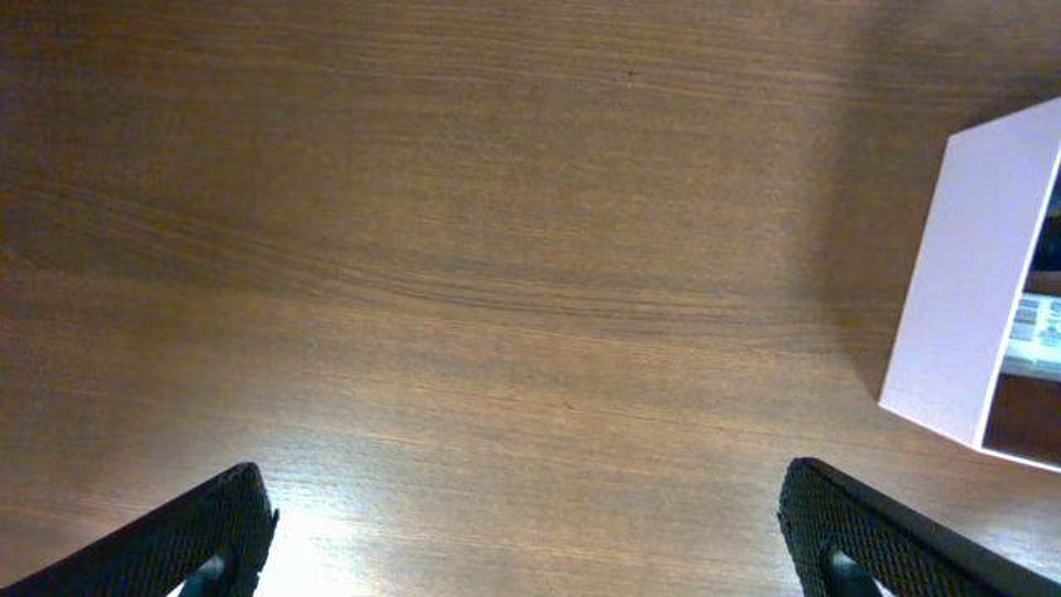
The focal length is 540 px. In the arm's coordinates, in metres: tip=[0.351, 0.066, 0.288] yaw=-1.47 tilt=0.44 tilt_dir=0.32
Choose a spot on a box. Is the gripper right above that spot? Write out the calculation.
Box: pixel (985, 407)
Spot straight below the gripper: (573, 334)
Error right in the image ≈ 0.221 m
Error up in the image ≈ -0.025 m
Image right, in the arm's axes = (cos(yaw), sin(yaw)) = (cos(-1.47), sin(-1.47)) = (0.101, -0.995)
Image up, in the arm's axes = (-sin(yaw), cos(yaw)) = (0.995, 0.101)
Move = error right × image right + error up × image up = 0.221 × (0.101, -0.995) + (-0.025) × (0.995, 0.101) = (-0.003, -0.222) m
Goal = tip + move = (0.351, 0.066) + (-0.003, -0.222) = (0.348, -0.156) m
Length of the move = √((-0.003)² + (-0.222)²) = 0.222 m
Lined up (within 0.02 m)? 0.222 ≥ 0.02, so no
